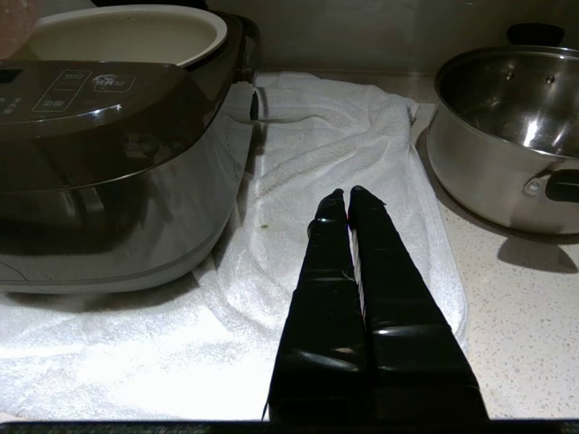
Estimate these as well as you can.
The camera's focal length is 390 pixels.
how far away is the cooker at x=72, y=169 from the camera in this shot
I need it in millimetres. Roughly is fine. 240 mm
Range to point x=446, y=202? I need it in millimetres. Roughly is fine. 420 mm
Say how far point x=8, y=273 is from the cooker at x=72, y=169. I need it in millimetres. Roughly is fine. 126 mm
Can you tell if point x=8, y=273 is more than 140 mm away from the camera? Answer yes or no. yes
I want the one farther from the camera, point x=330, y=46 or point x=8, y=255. point x=330, y=46
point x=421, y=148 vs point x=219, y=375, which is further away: point x=421, y=148
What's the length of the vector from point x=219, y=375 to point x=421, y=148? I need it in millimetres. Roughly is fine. 347 mm
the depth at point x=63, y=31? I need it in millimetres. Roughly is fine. 452 mm
